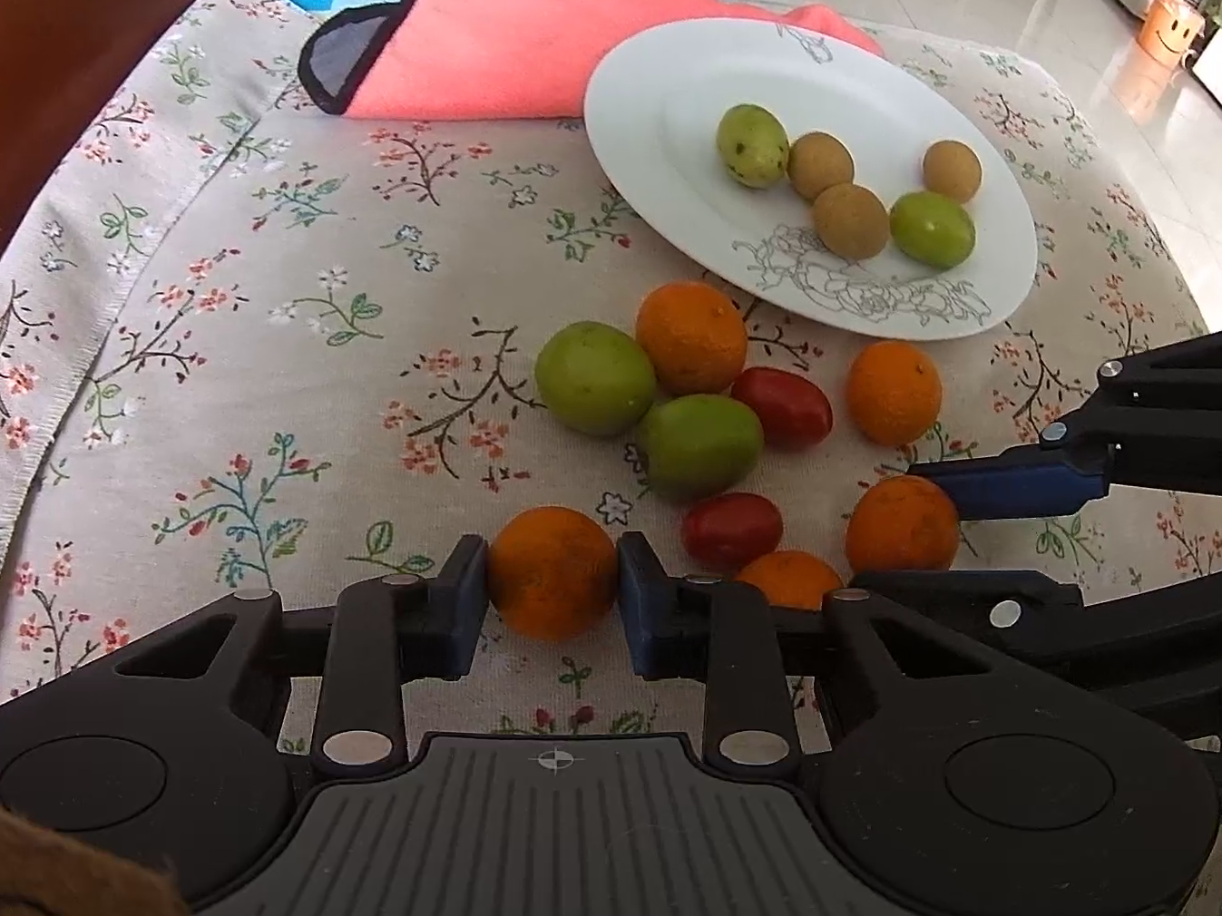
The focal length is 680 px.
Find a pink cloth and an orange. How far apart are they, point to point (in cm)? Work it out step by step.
Pink cloth: at (503, 61), depth ≈ 27.3 cm
Orange: at (553, 570), depth ≈ 13.6 cm
Gap in the image plane ≈ 18.3 cm
Depth gap = 27.3 − 13.6 = 13.7 cm
Total distance = √(gap in the image plane² + depth gap²) = √(18.3² + 13.7²) = 22.9 cm
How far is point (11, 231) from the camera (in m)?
0.203
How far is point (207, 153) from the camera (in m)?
0.262
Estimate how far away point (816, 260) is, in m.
0.232
